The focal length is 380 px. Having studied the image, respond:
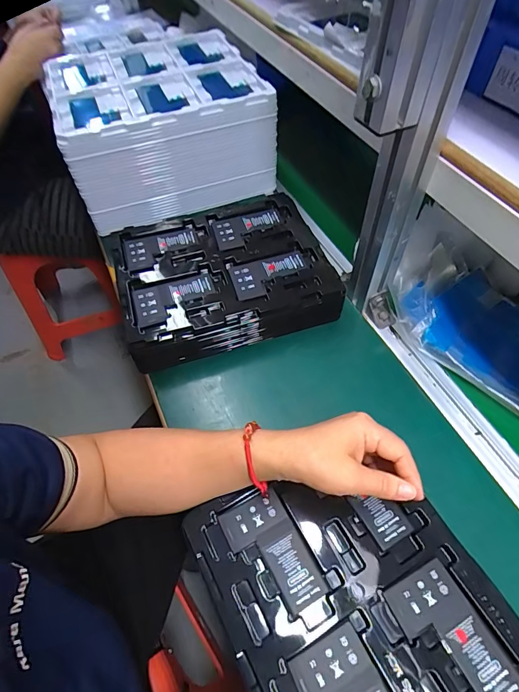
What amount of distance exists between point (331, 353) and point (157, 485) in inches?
10.40

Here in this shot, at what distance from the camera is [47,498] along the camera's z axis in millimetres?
299

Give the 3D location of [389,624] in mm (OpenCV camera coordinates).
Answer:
(110, 236, 323)

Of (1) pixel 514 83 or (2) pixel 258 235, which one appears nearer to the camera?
(1) pixel 514 83

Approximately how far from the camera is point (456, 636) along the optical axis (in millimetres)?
317

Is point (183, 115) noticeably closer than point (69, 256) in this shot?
Yes

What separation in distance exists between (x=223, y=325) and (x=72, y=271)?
4.347 ft

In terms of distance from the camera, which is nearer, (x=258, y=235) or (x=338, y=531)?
(x=338, y=531)

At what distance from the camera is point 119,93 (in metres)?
0.593

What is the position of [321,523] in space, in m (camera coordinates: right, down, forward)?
(0.059, 0.171, 0.367)

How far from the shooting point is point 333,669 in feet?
1.009

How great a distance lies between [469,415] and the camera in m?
0.456

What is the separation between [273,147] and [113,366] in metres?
1.013

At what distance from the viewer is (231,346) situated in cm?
50.0

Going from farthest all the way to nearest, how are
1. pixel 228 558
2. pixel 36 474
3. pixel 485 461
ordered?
pixel 485 461, pixel 228 558, pixel 36 474

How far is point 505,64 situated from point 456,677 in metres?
0.542

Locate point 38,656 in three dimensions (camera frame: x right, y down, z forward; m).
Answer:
(-0.140, 0.196, 0.241)

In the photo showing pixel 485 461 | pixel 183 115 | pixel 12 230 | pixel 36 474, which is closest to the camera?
pixel 36 474

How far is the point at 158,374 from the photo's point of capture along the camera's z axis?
1.591 feet

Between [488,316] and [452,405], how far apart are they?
0.134 m

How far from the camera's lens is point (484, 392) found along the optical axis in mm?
456

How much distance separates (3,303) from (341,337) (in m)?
1.595

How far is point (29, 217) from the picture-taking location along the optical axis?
2.970 feet
